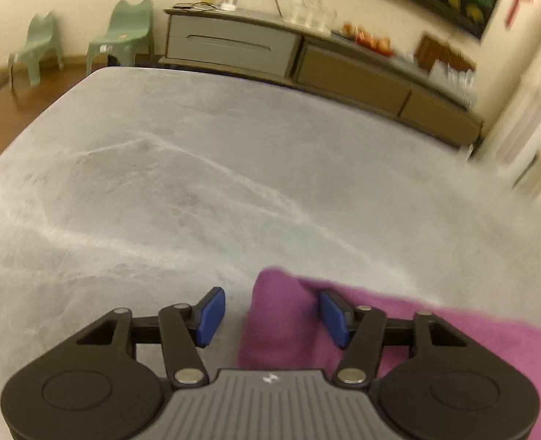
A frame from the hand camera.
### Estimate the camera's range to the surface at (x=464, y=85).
115.7 cm

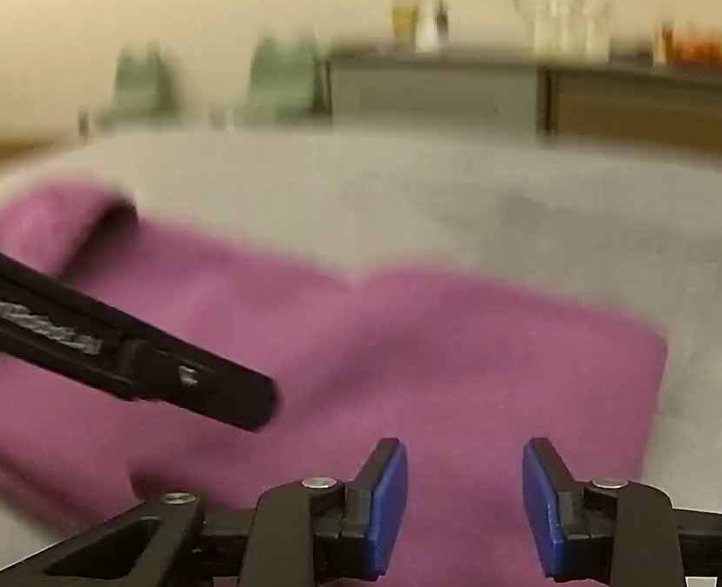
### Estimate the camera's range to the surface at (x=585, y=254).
40.0 cm

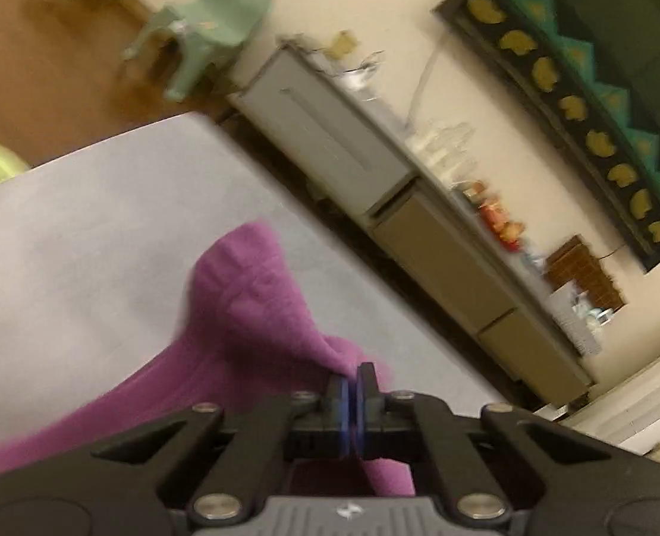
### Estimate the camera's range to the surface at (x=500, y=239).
156.8 cm

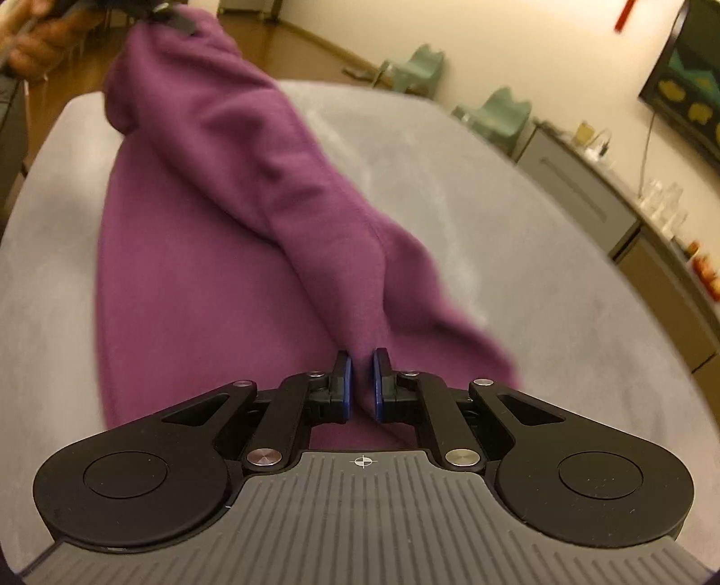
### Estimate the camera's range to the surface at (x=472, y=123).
160.2 cm

